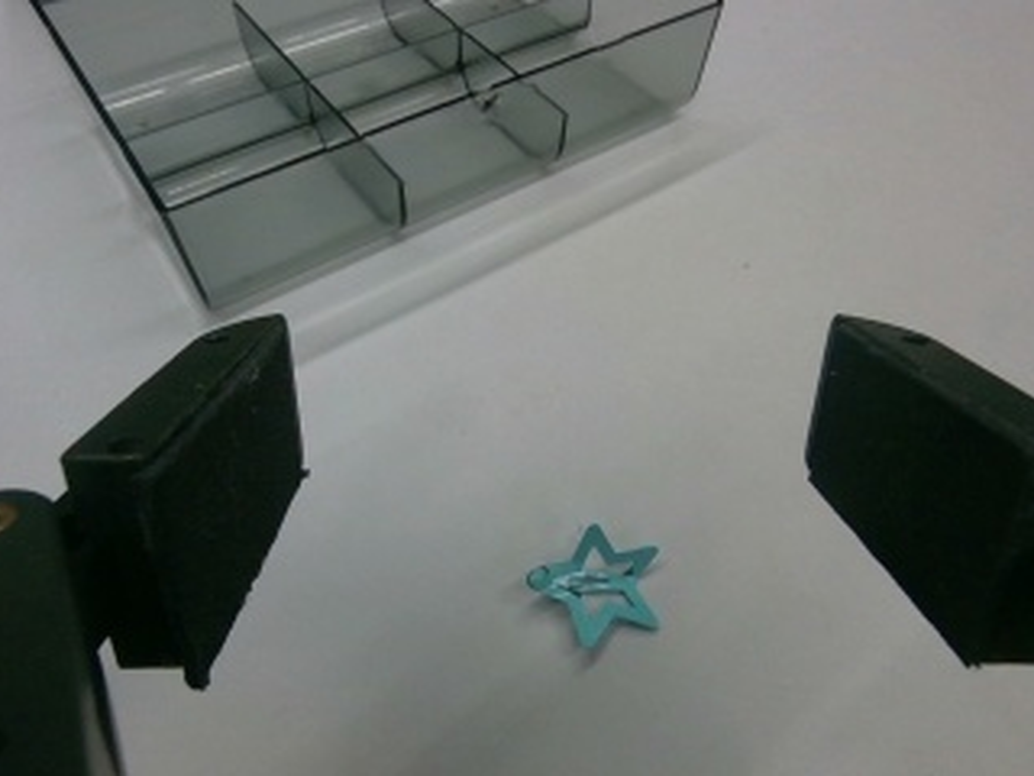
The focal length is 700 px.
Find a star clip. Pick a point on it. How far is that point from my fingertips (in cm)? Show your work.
Where the fingertips would meet: at (538, 357), depth ≈ 10.8 cm
Star clip: at (560, 580), depth ≈ 16.0 cm
Ahead = object depth - fingertip depth = 16.0 - 10.8 = 5.2 cm
Right of the fingertips ≈ 0.7 cm
Down from the fingertips ≈ 4.8 cm
Distance = √(ahead² + right² + down²) = √(5.2² + 0.7² + 4.8²) = 7.1 cm
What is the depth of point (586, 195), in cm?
24.0
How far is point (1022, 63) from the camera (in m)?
0.296
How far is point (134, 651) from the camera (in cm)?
7.1
